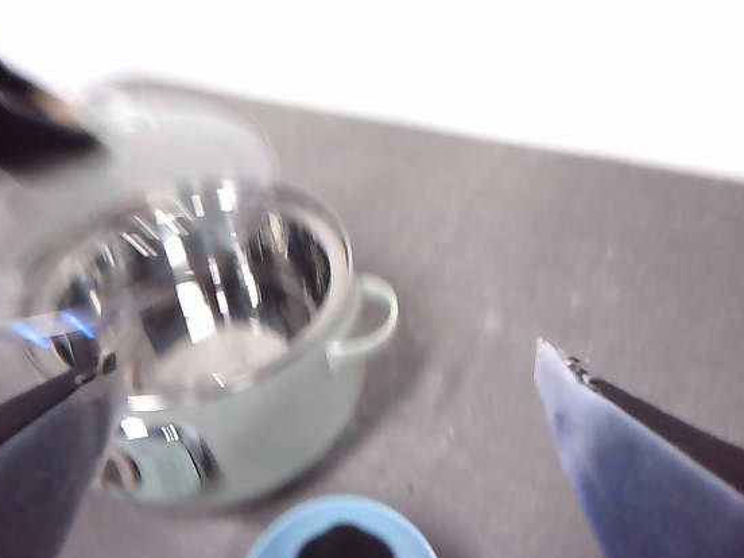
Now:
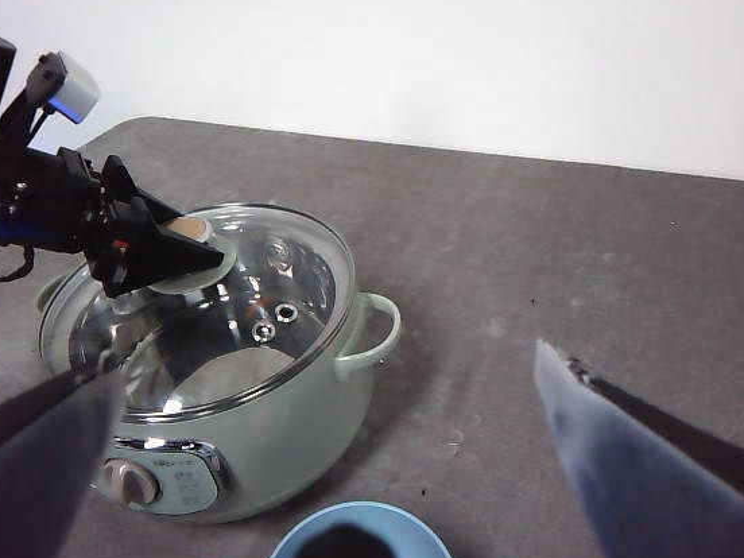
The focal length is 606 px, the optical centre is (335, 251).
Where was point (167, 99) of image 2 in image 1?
[163, 60]
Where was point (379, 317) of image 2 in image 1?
[376, 305]
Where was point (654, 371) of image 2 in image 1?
[653, 374]
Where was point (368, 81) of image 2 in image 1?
[374, 55]
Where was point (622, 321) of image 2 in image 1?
[622, 320]
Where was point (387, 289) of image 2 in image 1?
[383, 274]
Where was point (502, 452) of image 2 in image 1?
[493, 450]
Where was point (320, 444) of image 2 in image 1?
[307, 434]
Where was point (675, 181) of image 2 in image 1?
[683, 178]
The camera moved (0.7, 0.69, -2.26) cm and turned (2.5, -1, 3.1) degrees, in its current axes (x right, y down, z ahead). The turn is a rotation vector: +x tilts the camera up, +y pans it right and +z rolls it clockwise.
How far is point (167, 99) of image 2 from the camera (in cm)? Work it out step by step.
In image 1: (163, 60)
Lens distortion: small
Corrected for the turn = (163, 60) rotated by (-2.5, 1, -3.1) degrees = (167, 99)
Disparity in x = 167 - 167 = 0 px, too small to triangulate
Depth: about 104.9 cm
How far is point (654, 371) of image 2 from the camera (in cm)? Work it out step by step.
In image 1: (653, 374)
Lens distortion: small
Corrected for the turn = (653, 374) rotated by (-2.5, 1, -3.1) degrees = (677, 385)
Disparity in x = 677 - 654 = 23 px
Pixels from centre = 677 - 335 = 342 px
Depth = (focal length * move right - pixels from centre * move ahead) / disparity = (606 * 0.7 - 342 * (-2.26)) / 23 = (424.2 - (-772.92)) / 23 = 1197.12 / 23 = 52.0 cm
